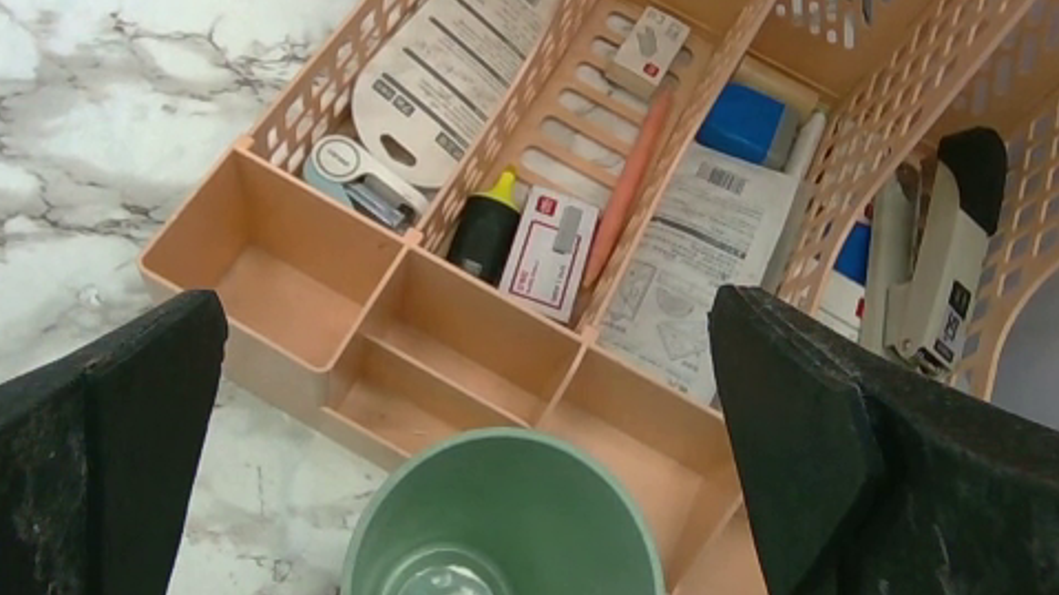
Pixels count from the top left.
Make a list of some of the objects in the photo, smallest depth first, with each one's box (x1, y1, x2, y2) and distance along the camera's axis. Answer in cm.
1. small white box: [500, 188, 599, 323]; 43.1 cm
2. orange pen: [581, 86, 674, 288]; 45.6 cm
3. white blister package: [601, 144, 798, 405]; 46.1 cm
4. small white box: [606, 7, 690, 100]; 50.7 cm

